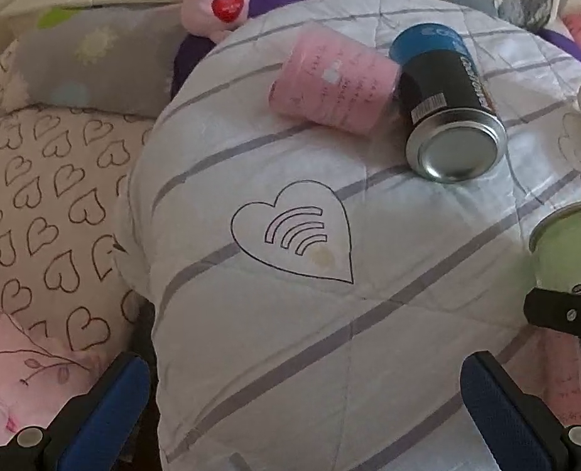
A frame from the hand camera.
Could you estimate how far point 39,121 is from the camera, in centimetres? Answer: roughly 85.1 centimetres
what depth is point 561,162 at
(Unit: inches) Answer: roughly 10.2 inches
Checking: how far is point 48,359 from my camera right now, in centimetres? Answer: roughly 42.7 centimetres
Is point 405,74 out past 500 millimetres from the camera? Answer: no
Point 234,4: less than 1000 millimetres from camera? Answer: yes
